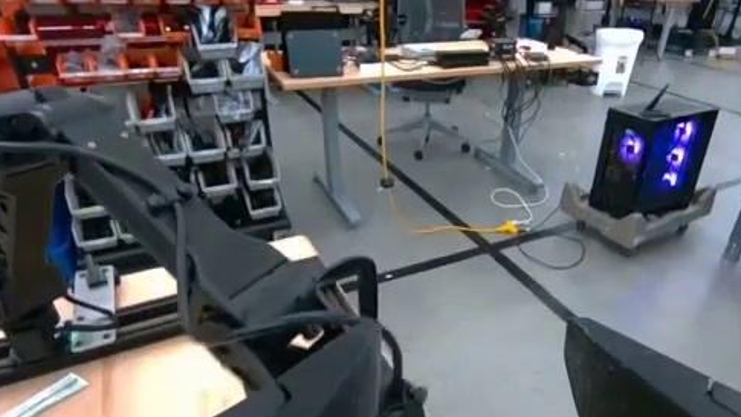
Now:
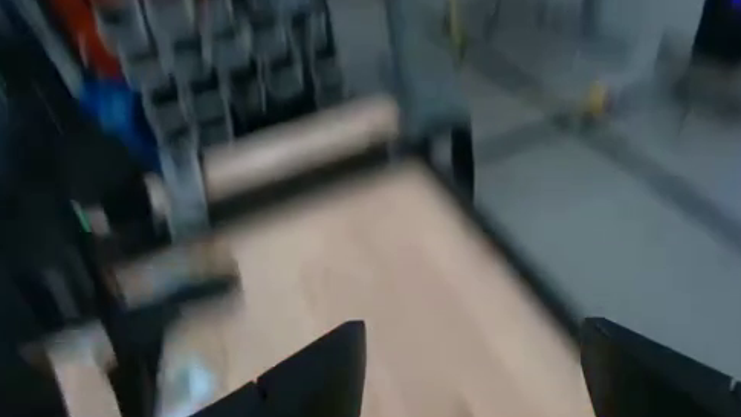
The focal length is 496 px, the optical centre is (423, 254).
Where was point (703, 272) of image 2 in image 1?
hidden
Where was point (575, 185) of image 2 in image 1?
[487, 313]
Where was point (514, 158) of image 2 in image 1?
[432, 284]
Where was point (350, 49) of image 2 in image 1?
[285, 170]
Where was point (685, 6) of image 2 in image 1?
[583, 160]
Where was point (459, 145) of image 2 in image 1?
[367, 289]
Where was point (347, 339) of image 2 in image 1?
on the gripper
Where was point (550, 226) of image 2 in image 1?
[463, 352]
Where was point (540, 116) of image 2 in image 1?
[458, 247]
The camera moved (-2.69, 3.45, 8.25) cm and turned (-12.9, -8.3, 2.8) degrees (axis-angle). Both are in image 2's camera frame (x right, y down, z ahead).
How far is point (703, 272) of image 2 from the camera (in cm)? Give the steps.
Same point in image 1: hidden, so can't triangulate
Depth by eye ≈ 156.7 cm
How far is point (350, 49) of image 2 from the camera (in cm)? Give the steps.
Same point in image 1: (285, 170)
Lens distortion: small
With the camera's turn undone = (285, 170) rotated by (12.9, 8.3, -2.8) degrees = (347, 58)
Parallax in y = 58 - 49 = 9 px, too small to triangulate
Depth by eye ≈ 320.0 cm
